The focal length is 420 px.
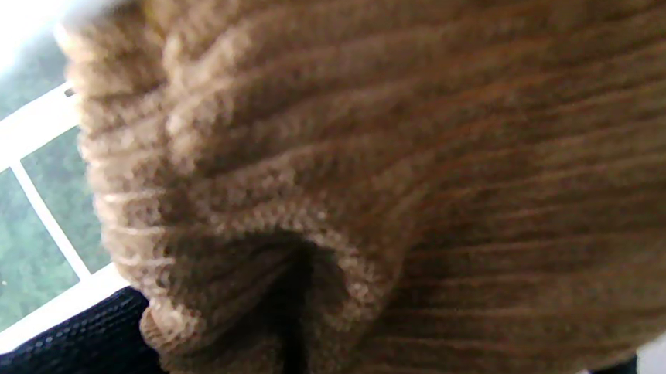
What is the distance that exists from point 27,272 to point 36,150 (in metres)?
0.17

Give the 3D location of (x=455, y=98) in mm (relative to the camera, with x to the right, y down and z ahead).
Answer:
(14, -10, 52)

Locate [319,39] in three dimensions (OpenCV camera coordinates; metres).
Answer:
(-0.002, -0.015, 0.047)

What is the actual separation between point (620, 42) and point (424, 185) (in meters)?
0.03

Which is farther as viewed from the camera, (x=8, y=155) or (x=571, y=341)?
(x=8, y=155)

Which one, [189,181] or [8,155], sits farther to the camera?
[8,155]

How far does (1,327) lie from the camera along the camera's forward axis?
453 millimetres

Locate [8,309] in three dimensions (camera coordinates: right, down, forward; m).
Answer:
(-0.389, 0.145, 0.462)

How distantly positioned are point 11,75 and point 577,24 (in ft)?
2.45

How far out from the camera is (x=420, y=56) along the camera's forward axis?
0.05 meters

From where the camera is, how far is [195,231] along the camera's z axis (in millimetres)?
50

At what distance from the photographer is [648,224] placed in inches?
2.17

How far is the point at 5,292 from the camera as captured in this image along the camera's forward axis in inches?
18.48

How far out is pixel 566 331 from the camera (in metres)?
0.06

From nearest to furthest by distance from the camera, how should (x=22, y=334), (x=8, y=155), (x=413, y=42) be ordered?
(x=413, y=42)
(x=22, y=334)
(x=8, y=155)

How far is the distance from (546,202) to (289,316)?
37mm

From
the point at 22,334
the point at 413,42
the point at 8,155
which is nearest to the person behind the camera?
the point at 413,42

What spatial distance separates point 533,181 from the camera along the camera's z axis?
0.06 metres

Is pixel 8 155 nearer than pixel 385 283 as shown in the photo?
No

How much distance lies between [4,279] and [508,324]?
604 mm

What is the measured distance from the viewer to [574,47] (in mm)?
53

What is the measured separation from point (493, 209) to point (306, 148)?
1.03 inches

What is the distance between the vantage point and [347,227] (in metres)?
0.05
